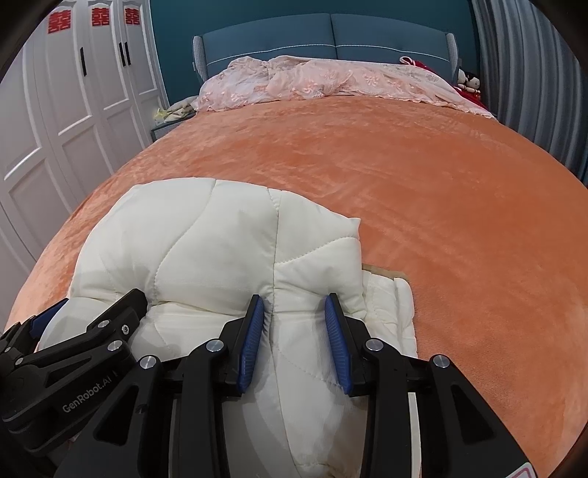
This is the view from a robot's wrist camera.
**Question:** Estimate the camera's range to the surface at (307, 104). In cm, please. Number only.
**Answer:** 77.5

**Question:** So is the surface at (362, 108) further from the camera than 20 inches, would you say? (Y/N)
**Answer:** Y

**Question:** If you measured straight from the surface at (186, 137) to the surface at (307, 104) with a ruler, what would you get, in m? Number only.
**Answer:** 0.478

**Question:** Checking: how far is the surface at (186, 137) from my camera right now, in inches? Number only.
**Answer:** 24.6

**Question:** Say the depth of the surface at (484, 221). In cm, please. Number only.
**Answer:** 19.4

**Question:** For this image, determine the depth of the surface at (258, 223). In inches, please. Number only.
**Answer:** 4.8

